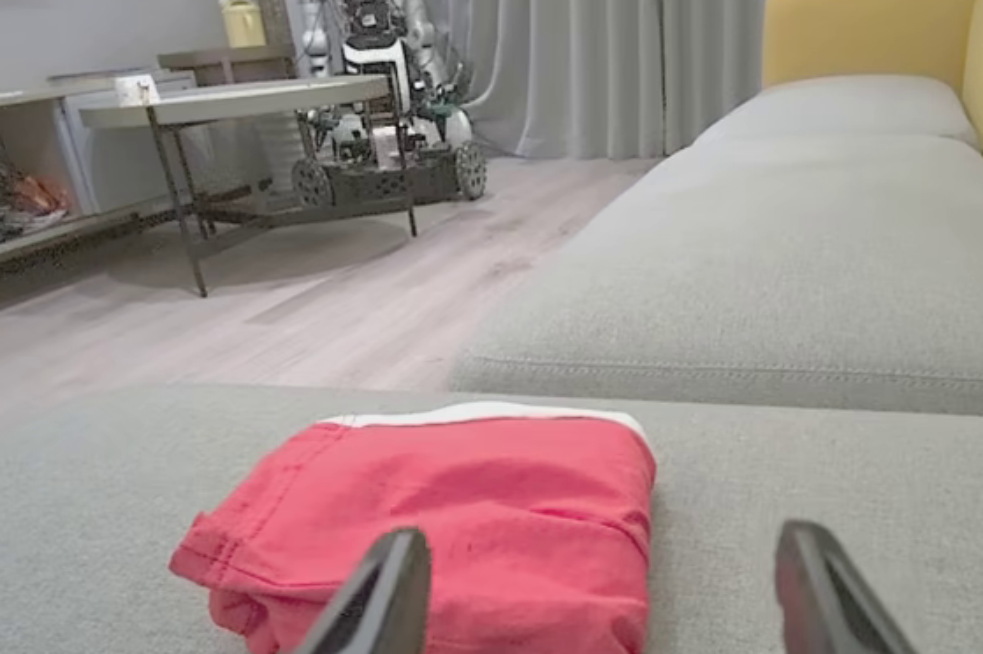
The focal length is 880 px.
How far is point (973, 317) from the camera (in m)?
0.688
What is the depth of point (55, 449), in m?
0.526
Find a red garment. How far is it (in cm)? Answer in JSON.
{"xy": [512, 479], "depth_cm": 33.1}
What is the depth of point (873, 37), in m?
2.607
